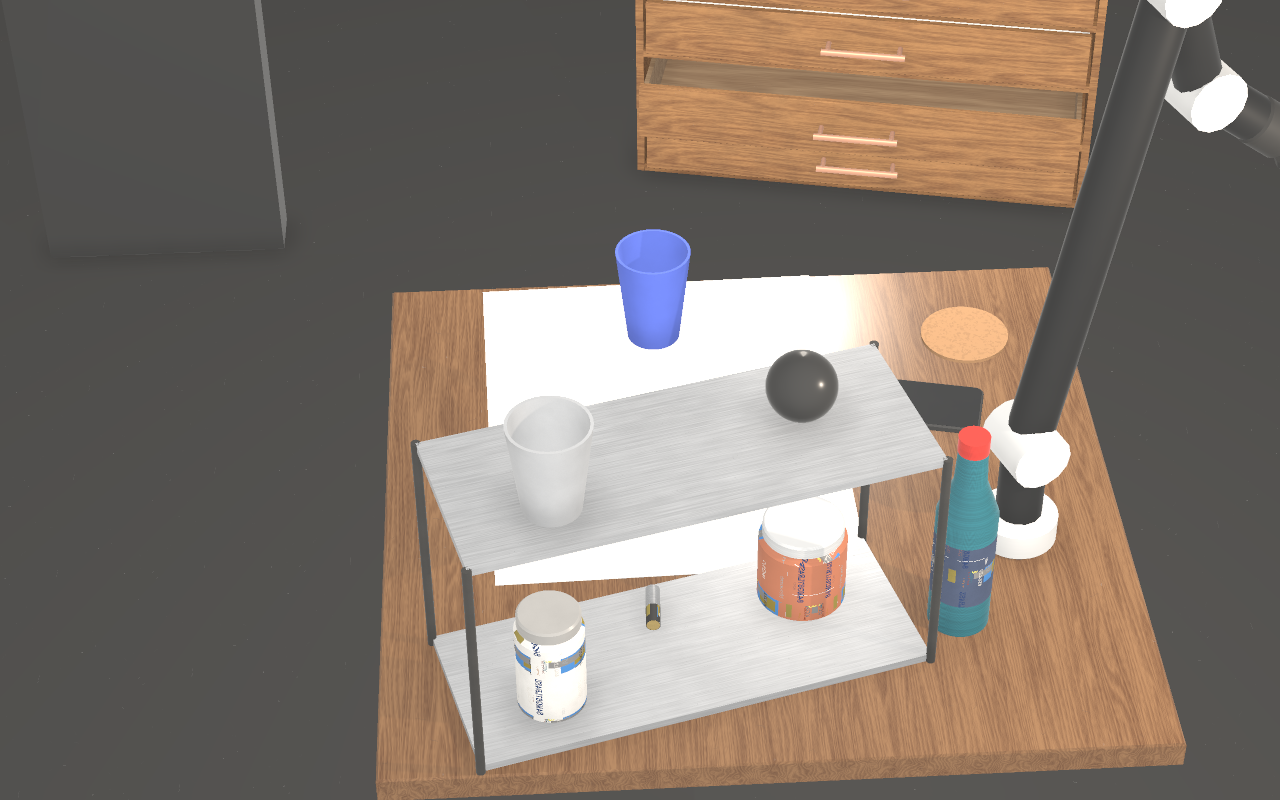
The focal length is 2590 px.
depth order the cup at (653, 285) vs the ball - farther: the cup
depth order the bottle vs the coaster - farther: the coaster
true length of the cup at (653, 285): 0.13 m
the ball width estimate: 0.07 m
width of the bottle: 0.05 m
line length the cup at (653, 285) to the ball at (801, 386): 0.50 m
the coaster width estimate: 0.10 m
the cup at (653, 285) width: 0.07 m
